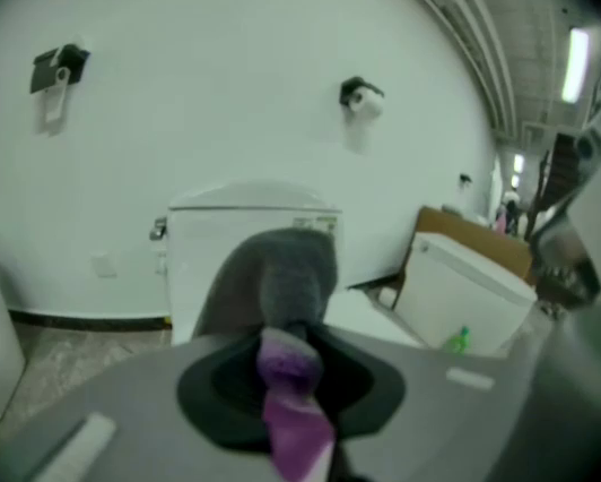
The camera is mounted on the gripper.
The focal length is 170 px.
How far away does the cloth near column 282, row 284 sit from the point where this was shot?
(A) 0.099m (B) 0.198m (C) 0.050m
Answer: (A)
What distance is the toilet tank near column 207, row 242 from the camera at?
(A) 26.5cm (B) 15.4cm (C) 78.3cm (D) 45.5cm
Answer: (A)
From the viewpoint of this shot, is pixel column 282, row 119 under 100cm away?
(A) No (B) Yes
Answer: (B)
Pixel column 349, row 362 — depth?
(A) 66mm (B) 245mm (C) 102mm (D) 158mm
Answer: (A)
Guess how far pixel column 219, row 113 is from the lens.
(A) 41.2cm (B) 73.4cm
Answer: (A)
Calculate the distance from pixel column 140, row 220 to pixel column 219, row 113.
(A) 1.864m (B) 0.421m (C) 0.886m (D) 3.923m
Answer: (B)
